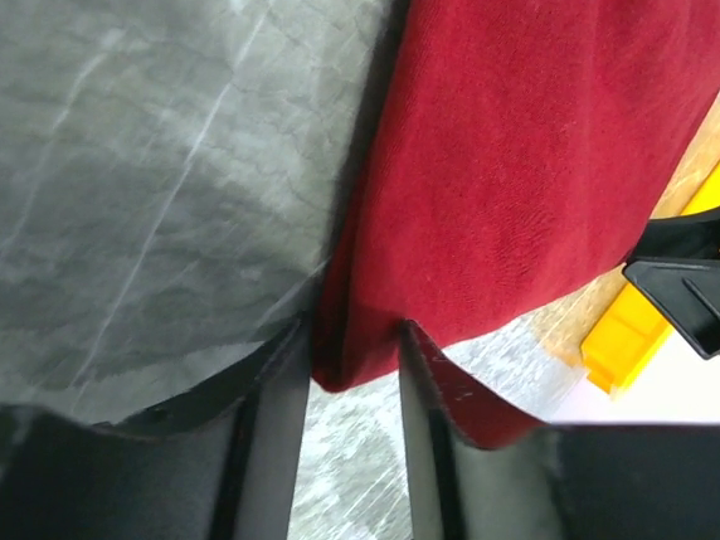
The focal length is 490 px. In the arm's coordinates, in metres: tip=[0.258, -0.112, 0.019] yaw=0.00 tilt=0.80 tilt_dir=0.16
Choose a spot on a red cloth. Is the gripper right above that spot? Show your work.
Red cloth: pixel (555, 86)
Where the gripper would land: (353, 327)
Offset right in the image ≈ 0.069 m
Offset up in the image ≈ 0.058 m
Image right, in the arm's axes = (cos(yaw), sin(yaw)) = (cos(0.00), sin(0.00)) = (1.000, 0.000)
Image up, in the arm's axes = (-sin(yaw), cos(yaw)) = (0.000, 1.000)
Move = offset right × image right + offset up × image up = 0.069 × (1.000, 0.000) + 0.058 × (0.000, 1.000) = (0.069, 0.058) m
New position = tip + move = (0.258, -0.112) + (0.069, 0.058) = (0.327, -0.054) m
Length of the move = √(0.069² + 0.058²) = 0.090 m
Lined up (within 0.02 m)? 0.090 ≥ 0.02, so no
